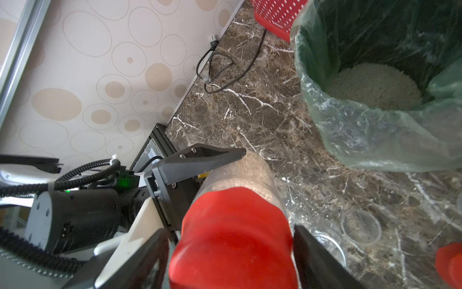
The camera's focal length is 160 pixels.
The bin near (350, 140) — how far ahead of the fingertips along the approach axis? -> Close to 95 millimeters.
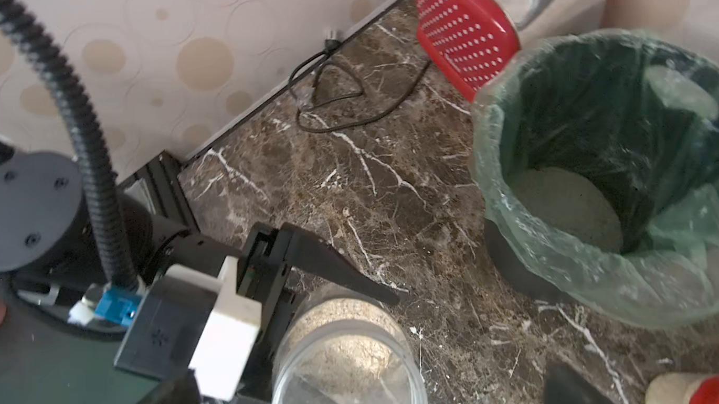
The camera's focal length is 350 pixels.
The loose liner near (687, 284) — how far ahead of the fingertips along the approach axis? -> Close to 113 millimeters.
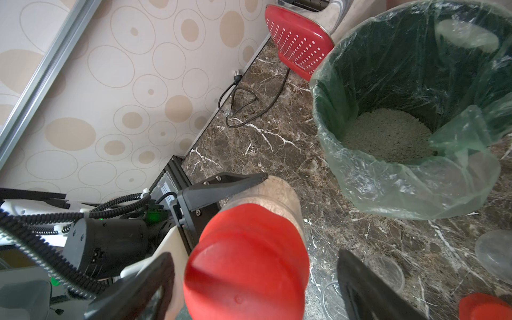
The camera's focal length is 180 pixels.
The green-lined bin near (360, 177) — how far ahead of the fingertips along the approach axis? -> Close to 114 millimeters.
